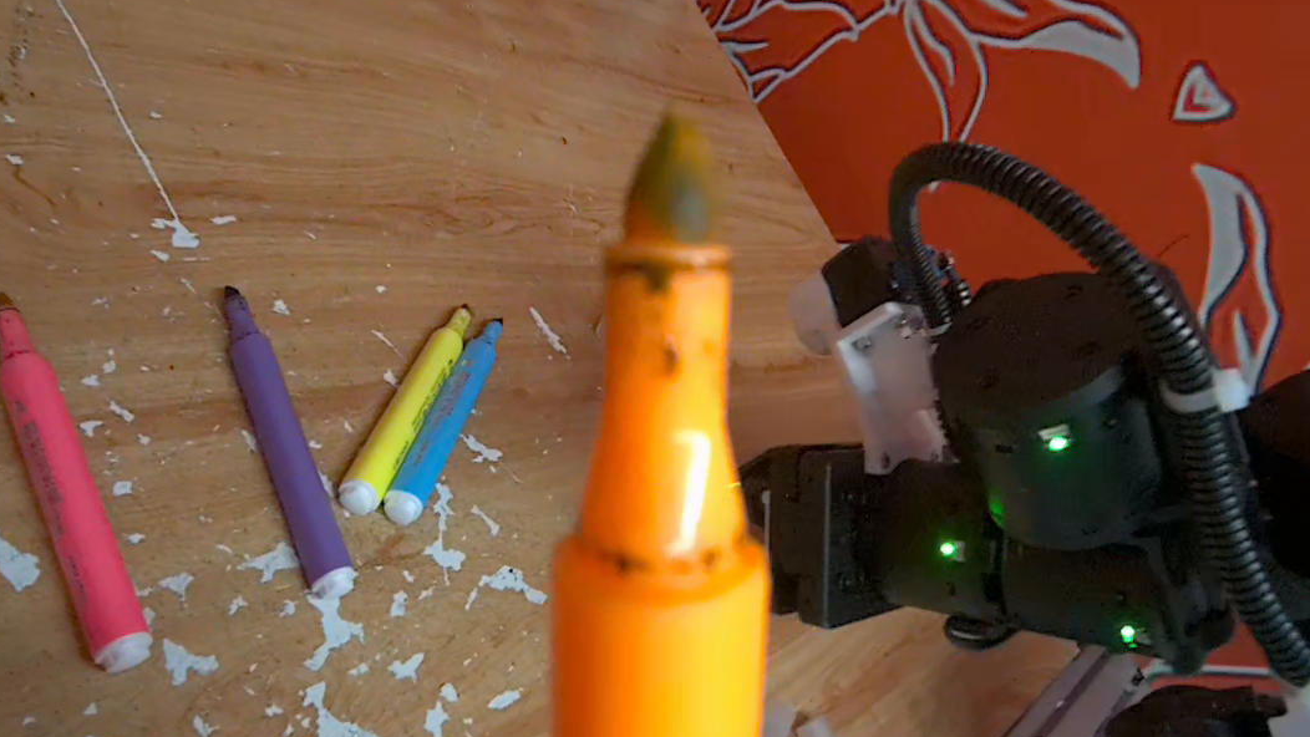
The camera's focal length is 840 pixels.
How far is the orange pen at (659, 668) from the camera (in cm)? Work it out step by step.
True size ≈ 1.4 cm
Endpoints: (552, 663), (765, 673)
Size in pixels = √((765 - 552)² + (673 - 663)²) = 213 px
Depth = focal length · true size / size in pixels = 840 · 1.4 / 213 = 5.5 cm
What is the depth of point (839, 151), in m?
0.808
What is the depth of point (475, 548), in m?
0.348
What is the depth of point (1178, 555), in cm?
25.8
